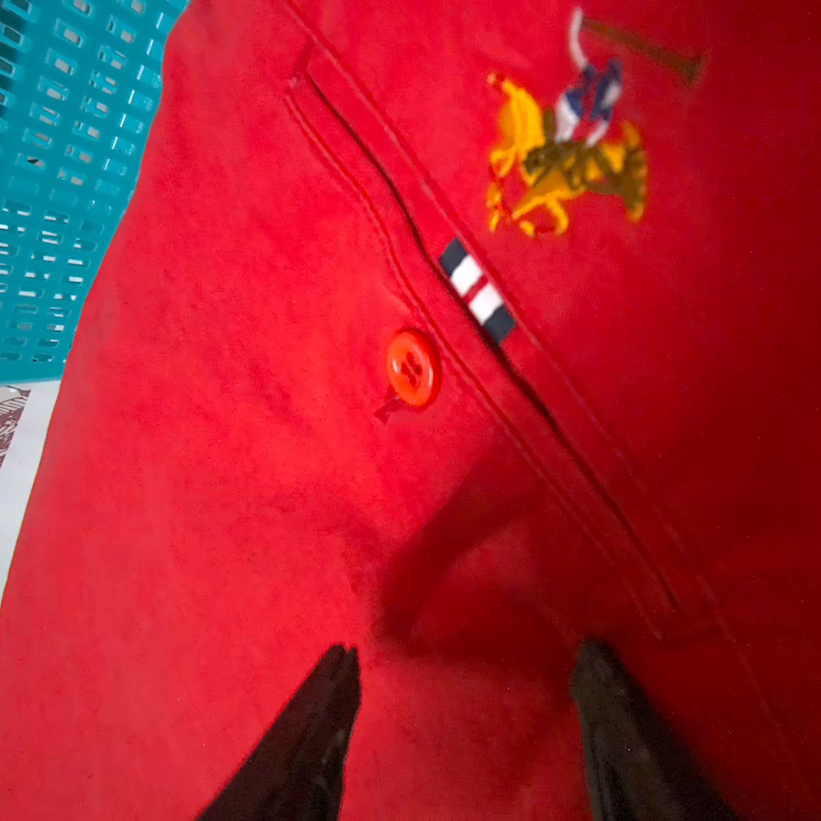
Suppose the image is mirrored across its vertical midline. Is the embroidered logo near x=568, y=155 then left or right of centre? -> left
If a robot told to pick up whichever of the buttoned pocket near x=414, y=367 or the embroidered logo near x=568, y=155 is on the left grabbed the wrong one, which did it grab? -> the embroidered logo
